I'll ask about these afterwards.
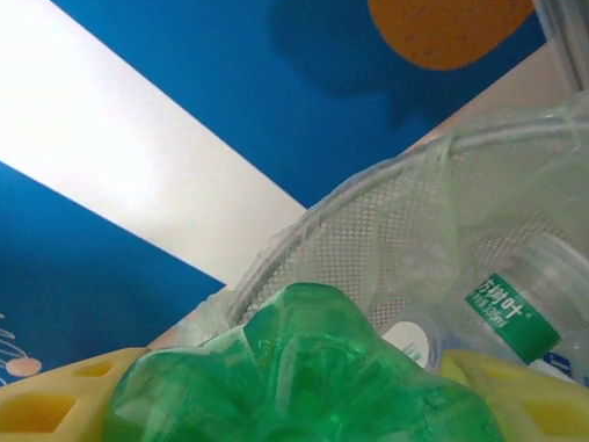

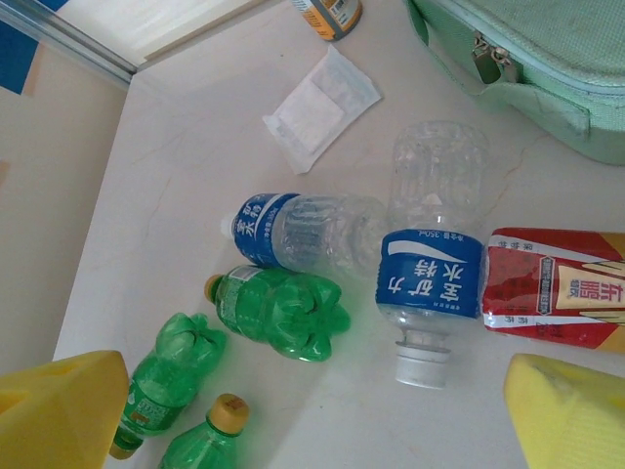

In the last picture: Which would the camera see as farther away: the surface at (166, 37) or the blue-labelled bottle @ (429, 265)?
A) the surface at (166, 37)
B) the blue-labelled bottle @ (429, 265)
A
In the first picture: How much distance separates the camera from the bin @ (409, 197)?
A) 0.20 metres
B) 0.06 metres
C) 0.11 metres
A
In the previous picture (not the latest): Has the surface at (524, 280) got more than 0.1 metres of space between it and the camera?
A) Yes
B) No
A
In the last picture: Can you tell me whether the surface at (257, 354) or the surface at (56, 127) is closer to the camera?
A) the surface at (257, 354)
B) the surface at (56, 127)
A
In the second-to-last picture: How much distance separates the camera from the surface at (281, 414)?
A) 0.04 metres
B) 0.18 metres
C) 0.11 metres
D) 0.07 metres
D
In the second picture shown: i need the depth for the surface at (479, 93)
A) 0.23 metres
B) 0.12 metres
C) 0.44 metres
A
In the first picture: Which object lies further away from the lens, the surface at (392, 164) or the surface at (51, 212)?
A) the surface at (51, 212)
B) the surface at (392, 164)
A
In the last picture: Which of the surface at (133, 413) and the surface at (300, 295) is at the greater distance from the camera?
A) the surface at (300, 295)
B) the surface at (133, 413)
B
